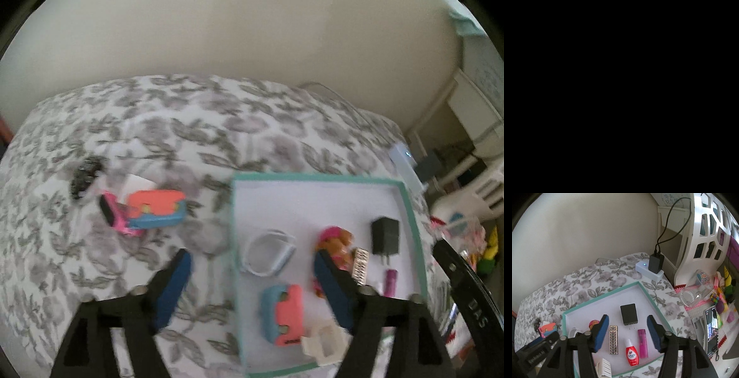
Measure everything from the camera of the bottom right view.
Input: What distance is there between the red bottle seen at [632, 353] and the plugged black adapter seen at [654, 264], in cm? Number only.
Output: 27.7
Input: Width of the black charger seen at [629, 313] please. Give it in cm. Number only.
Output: 3.9
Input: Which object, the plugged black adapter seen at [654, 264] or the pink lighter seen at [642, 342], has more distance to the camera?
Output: plugged black adapter
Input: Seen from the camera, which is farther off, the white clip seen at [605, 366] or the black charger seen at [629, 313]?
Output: black charger
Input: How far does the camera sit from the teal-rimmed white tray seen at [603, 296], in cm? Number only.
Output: 27.3
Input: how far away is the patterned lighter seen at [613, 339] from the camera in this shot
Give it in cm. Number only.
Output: 19.8
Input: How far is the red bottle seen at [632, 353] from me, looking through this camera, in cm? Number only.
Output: 17.0
